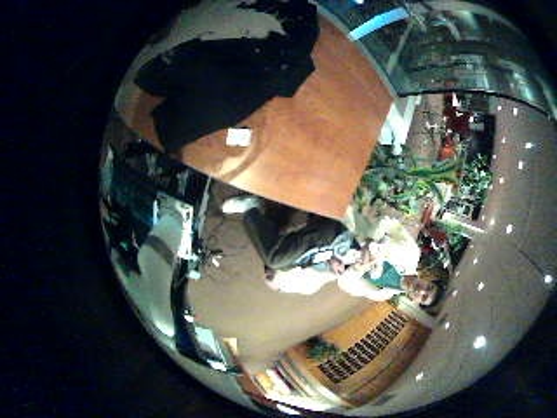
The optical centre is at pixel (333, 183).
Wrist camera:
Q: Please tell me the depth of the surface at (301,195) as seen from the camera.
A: It's about 37.1 cm away.
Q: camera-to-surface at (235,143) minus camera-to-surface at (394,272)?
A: About -41.5 cm.
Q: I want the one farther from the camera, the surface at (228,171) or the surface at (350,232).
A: The surface at (350,232) is more distant.
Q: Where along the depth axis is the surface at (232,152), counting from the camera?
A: About 23.8 cm from the camera.
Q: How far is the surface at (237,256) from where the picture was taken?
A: It's 91.5 cm away.
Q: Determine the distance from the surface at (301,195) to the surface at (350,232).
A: roughly 49.3 cm
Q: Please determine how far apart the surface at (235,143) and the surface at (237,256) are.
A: It's about 121.0 cm.
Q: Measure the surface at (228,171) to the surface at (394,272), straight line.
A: That's roughly 92.0 cm.
